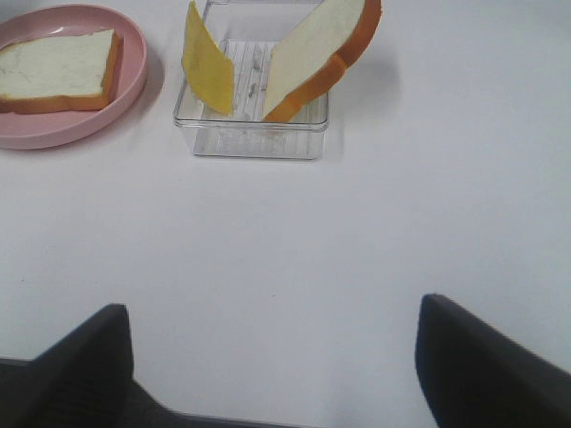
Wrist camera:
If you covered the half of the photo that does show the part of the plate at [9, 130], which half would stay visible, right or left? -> Right
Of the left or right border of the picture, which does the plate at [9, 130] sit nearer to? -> Left
